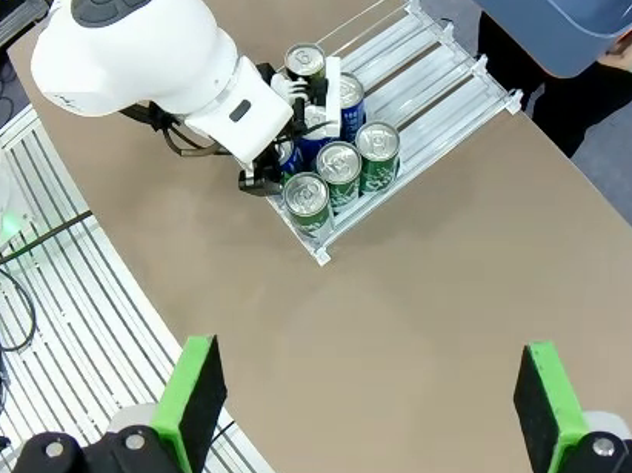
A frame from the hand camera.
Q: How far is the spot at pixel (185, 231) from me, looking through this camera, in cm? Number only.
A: 76.8
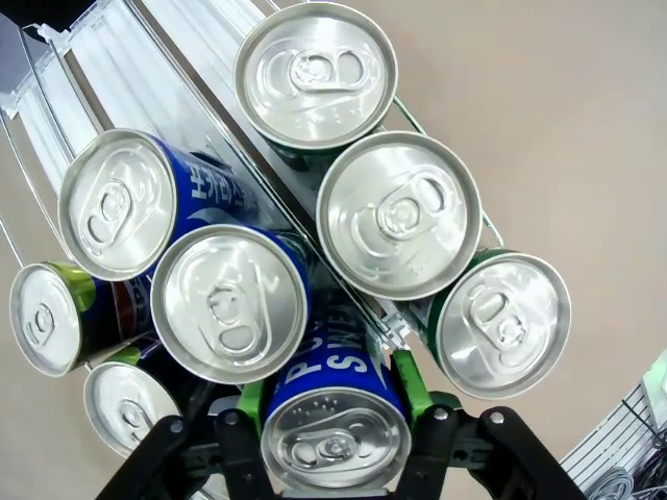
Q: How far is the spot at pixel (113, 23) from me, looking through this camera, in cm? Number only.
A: 23.2
